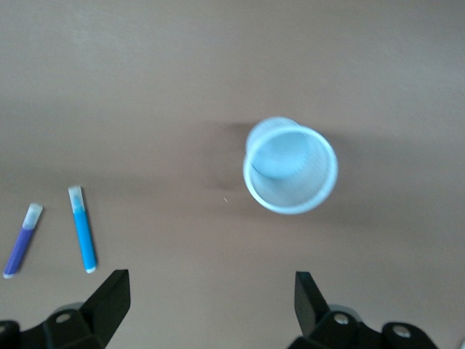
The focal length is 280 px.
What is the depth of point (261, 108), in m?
0.353
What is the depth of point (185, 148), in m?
0.369
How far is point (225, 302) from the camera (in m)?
0.443
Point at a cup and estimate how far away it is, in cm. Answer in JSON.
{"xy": [289, 170], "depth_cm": 37.1}
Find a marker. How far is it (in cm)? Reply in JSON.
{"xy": [80, 214], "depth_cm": 39.2}
